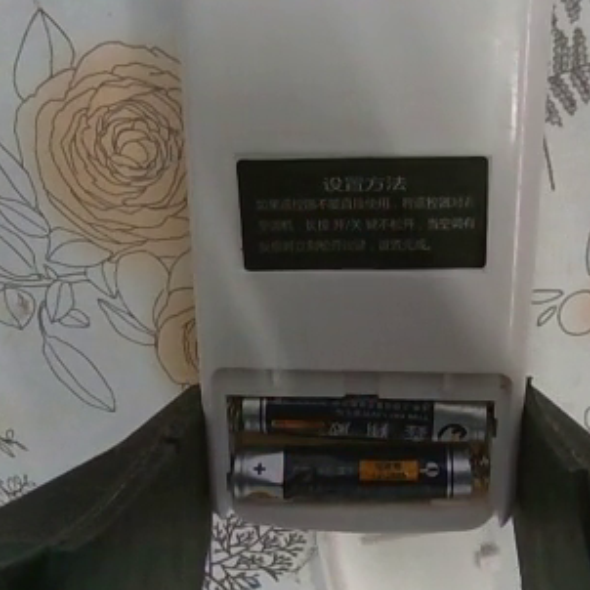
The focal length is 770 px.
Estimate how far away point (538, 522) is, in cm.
12.2
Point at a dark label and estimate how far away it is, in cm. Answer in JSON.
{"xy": [360, 210], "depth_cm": 11.3}
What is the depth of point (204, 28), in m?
0.106
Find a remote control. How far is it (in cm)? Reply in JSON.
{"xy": [364, 63], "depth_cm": 10.6}
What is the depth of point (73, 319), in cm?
15.3
